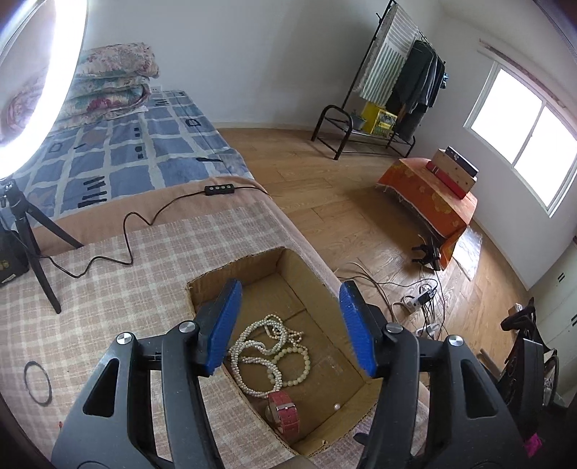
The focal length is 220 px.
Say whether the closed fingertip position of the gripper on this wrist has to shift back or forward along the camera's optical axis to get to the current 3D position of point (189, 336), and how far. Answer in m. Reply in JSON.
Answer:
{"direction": "back", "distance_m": 0.062}

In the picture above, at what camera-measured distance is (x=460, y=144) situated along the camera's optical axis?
2.135 metres

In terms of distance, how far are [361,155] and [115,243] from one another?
209.8 centimetres

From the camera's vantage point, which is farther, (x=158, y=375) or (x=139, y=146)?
(x=139, y=146)

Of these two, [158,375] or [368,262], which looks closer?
[158,375]

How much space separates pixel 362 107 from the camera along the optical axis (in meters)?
1.793

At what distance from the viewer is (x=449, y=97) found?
78.39 inches

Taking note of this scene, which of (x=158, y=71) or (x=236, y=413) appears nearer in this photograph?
(x=236, y=413)

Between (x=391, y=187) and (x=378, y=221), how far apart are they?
14.84 inches

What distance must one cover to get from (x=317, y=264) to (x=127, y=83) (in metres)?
0.951

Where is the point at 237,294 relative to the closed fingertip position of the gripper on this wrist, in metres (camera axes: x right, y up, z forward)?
(-0.026, 0.000, -0.022)

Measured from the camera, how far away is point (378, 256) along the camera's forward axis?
40.06 inches

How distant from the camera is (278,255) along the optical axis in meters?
0.341

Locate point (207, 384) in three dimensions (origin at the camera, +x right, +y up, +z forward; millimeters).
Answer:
(-103, -197, 215)

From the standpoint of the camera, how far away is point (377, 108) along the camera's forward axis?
1.661 metres

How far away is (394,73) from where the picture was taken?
1434 millimetres

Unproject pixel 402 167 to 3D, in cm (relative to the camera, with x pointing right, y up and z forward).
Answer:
(77.0, 40.5, 133.9)

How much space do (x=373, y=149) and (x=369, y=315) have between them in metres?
2.529

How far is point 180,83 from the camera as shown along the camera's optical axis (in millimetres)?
1068

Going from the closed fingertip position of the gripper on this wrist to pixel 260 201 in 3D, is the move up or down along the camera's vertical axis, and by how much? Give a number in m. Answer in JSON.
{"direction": "up", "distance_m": 0.095}

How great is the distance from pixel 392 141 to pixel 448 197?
1833 mm

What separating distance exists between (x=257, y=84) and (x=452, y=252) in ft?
5.918

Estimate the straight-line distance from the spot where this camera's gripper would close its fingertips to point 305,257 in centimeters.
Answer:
27.6

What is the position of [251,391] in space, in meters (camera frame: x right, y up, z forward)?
(-0.046, -0.205, 0.220)

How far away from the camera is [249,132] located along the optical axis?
157.4 cm

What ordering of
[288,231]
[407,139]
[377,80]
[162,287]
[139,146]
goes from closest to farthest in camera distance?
[162,287] → [288,231] → [139,146] → [377,80] → [407,139]

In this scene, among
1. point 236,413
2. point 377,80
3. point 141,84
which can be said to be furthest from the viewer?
point 377,80
